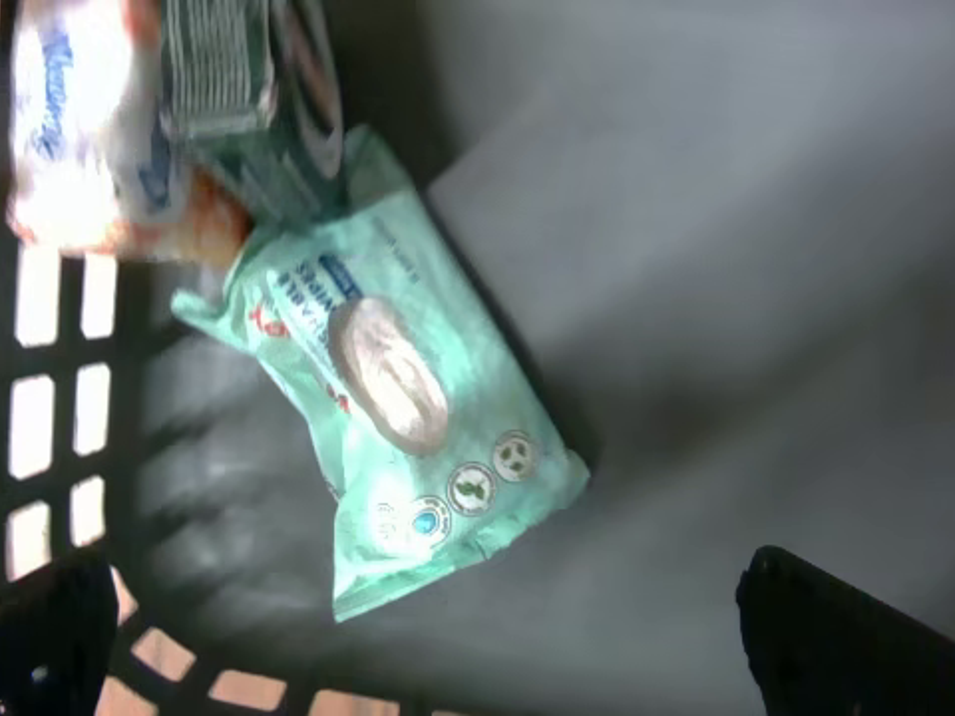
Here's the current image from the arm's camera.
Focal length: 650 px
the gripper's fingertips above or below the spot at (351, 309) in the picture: below
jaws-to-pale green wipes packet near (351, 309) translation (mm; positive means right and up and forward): (-18, +7, +94)
